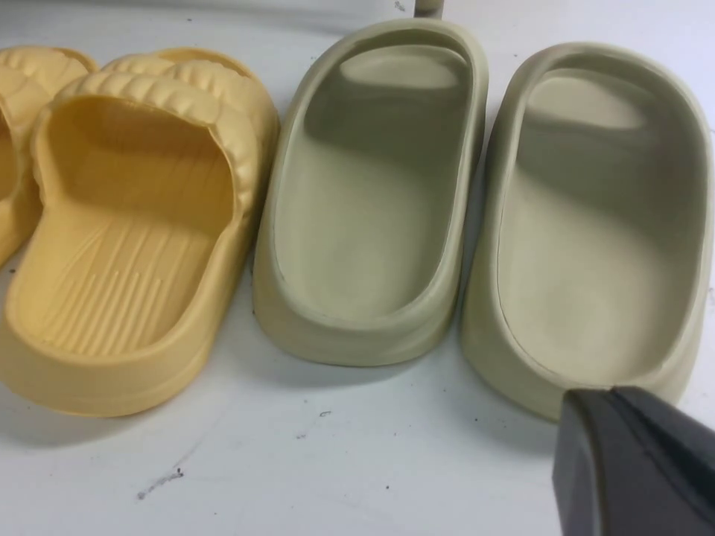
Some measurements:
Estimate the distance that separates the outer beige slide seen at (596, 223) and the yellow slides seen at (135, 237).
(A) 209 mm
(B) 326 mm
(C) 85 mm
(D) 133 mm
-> A
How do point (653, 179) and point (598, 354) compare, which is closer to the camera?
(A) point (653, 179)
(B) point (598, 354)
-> B
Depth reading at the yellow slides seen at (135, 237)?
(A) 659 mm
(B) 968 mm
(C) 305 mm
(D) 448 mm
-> C
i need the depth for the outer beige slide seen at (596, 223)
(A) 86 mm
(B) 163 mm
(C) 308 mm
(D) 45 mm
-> C
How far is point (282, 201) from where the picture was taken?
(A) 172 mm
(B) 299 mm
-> B
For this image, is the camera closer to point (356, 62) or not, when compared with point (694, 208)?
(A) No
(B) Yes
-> A
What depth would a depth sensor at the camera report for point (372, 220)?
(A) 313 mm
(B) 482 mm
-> A
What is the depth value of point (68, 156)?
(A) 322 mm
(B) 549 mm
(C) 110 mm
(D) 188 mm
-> A
